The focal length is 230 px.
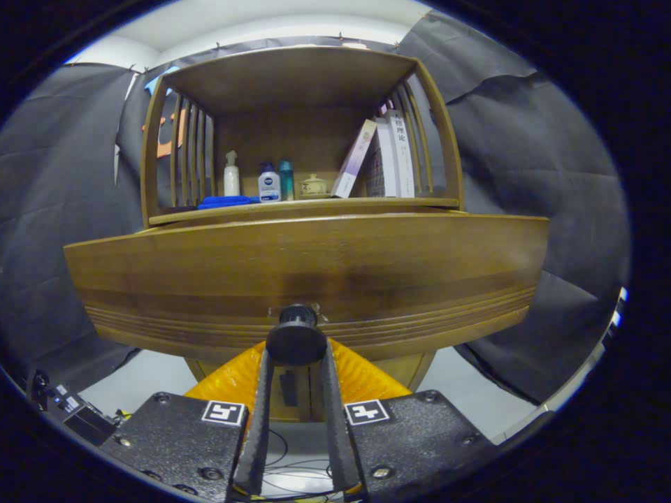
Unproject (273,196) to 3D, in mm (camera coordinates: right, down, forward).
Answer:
(-169, -177, 595)

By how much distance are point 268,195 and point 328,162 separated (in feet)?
0.706

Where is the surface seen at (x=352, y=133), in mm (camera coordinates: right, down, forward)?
(69, -421, 614)

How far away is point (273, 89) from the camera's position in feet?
1.376

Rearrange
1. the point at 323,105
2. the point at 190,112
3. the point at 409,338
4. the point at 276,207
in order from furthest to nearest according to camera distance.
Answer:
the point at 323,105
the point at 190,112
the point at 276,207
the point at 409,338

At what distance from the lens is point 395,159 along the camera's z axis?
48.4cm

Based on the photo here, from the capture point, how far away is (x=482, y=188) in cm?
78.4

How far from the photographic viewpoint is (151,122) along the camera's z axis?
0.798 feet

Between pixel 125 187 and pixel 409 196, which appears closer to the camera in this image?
pixel 409 196

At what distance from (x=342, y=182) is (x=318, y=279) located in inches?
15.46

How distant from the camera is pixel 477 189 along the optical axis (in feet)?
2.684

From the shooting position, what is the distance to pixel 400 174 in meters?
0.483

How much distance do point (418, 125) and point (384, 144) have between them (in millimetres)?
110

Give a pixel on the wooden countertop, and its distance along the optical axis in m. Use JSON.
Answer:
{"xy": [294, 206], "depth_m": 0.322}

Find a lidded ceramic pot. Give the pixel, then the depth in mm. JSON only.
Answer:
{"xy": [313, 186], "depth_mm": 564}

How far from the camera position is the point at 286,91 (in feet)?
1.476

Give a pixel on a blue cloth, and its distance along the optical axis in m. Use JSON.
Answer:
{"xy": [227, 201], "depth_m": 0.486}

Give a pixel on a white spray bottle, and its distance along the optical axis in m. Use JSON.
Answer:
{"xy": [232, 174], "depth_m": 0.556}

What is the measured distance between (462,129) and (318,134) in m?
0.688

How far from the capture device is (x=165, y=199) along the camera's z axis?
852 millimetres

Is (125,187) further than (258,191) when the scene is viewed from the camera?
Yes
